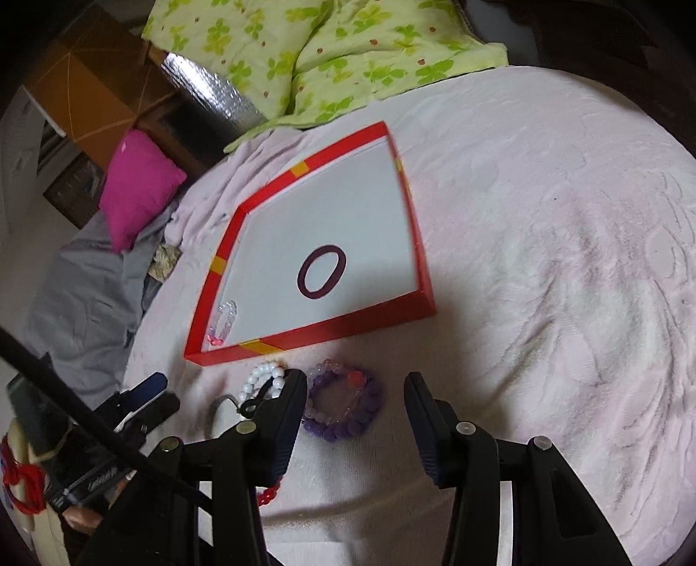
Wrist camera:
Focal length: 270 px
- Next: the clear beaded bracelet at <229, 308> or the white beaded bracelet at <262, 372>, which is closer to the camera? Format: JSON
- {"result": "white beaded bracelet"}
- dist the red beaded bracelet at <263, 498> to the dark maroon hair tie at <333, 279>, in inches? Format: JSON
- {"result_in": 7.4}
